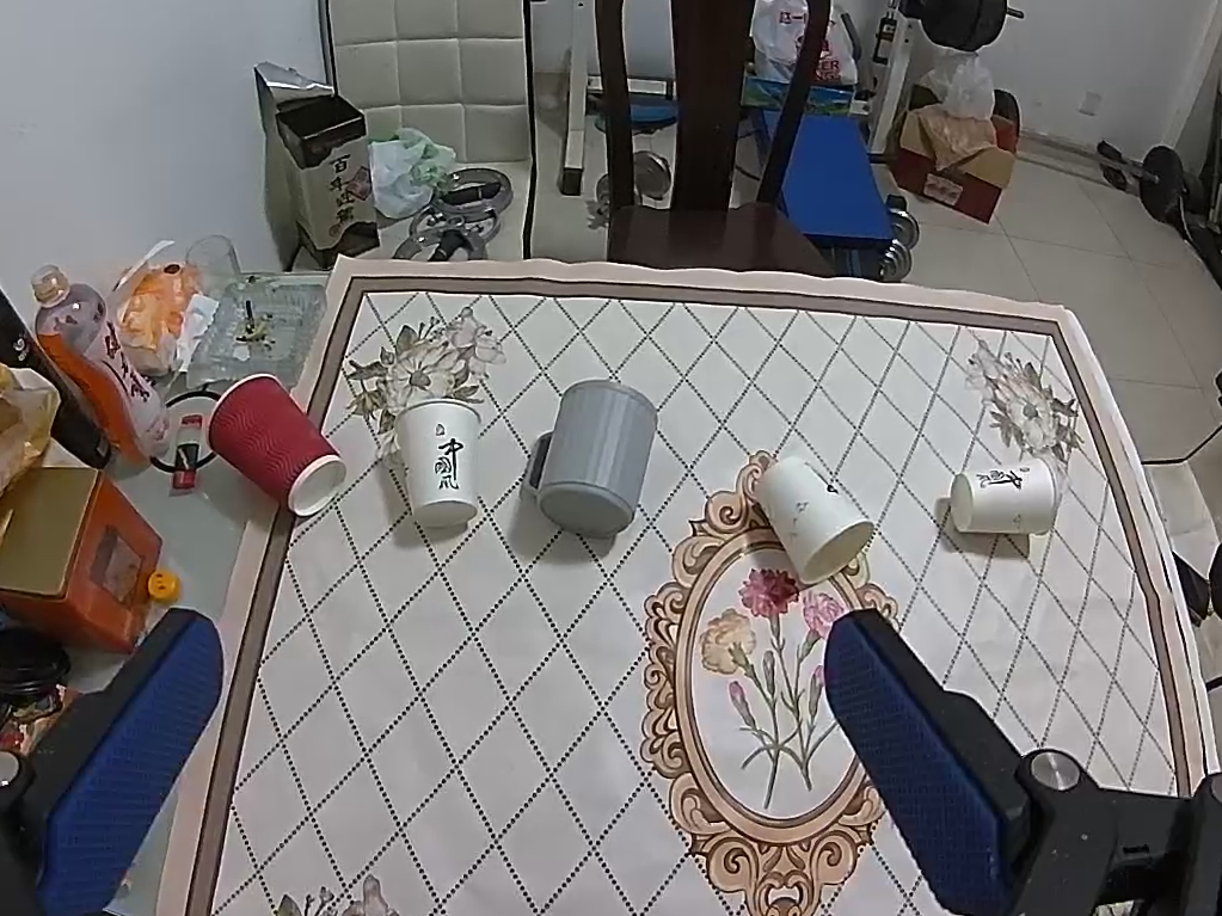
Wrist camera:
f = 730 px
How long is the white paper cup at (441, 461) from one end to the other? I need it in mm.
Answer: The span of the white paper cup at (441, 461) along its longest direction is 107 millimeters.
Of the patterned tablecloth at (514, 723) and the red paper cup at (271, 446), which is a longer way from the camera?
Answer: Of the patterned tablecloth and the red paper cup at (271, 446), the one farther from the camera is the red paper cup.
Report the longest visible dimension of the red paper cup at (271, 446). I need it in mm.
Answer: Based on the photo, the length of the red paper cup at (271, 446) is estimated at 131 millimeters.
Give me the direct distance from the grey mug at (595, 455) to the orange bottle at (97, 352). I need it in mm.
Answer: The vector from the grey mug to the orange bottle has a length of 420 millimeters.
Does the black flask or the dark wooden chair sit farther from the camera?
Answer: Checking the black flask against the dark wooden chair, the farther from the camera turns out to be the dark wooden chair.
